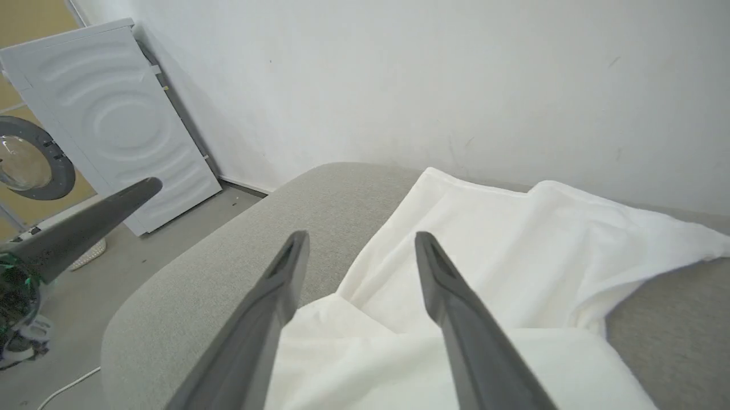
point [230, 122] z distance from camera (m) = 1.190
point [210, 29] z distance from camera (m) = 0.877
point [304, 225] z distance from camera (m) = 0.413
